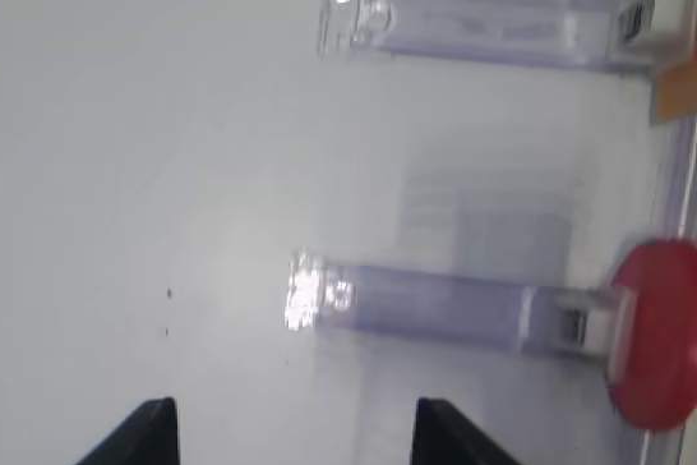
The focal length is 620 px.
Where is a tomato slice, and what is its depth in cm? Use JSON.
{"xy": [651, 331], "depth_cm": 24.6}
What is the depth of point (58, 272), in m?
0.34
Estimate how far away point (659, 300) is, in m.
0.24
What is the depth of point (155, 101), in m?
0.33
